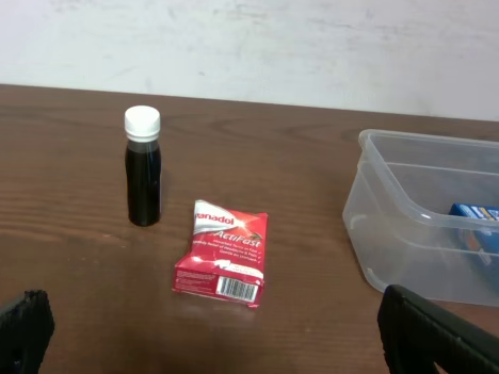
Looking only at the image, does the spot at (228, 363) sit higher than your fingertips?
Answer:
no
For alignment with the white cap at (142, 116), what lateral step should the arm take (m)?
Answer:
0.053 meters to the left
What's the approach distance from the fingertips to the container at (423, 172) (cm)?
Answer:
around 23.5 centimeters
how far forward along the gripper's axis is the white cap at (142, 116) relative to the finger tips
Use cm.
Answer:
around 21.3 centimeters
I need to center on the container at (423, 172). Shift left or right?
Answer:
right
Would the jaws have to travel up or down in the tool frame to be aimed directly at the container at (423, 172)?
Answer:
down
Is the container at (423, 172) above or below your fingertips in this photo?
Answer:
above
